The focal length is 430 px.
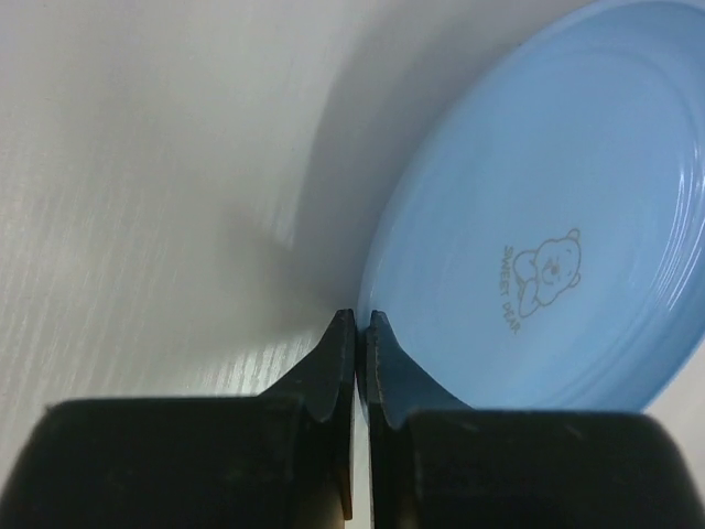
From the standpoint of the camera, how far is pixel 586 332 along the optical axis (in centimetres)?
20.4

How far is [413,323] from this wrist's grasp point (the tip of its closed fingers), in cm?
2.1

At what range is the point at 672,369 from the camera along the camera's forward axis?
0.742 ft

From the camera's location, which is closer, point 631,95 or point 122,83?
point 122,83

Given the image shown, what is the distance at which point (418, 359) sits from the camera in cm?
16.4

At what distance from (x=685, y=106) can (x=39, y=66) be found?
0.715 feet

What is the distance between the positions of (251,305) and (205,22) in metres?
0.077

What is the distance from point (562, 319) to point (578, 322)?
0.012m

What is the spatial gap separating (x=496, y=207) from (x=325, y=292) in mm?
69

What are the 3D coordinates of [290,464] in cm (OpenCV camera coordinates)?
(-0.6, 1.7, 3.6)

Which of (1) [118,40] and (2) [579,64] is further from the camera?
(2) [579,64]

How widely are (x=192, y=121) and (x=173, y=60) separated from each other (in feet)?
0.048

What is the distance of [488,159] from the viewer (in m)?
0.147

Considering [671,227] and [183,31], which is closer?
[183,31]

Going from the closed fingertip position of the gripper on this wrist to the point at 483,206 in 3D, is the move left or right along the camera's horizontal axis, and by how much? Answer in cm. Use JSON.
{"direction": "right", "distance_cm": 4.3}

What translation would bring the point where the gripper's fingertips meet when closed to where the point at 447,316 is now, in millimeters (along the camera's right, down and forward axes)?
(33, 1, 15)

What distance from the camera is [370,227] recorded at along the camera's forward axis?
144mm

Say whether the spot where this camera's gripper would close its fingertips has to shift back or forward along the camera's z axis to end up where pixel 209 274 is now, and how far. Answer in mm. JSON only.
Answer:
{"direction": "back", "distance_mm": 25}

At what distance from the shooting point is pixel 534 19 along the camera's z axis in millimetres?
148

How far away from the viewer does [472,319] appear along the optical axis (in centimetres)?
17.0

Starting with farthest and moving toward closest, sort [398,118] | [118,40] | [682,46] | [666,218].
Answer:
1. [666,218]
2. [682,46]
3. [398,118]
4. [118,40]

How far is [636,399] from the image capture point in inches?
8.80

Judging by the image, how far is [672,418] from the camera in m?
0.306

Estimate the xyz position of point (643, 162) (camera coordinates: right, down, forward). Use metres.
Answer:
(0.119, -0.043, 0.177)

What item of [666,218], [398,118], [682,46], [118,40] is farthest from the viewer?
[666,218]

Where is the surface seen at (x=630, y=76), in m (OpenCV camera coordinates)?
(0.100, -0.069, 0.156)

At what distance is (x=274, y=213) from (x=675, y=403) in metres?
0.324
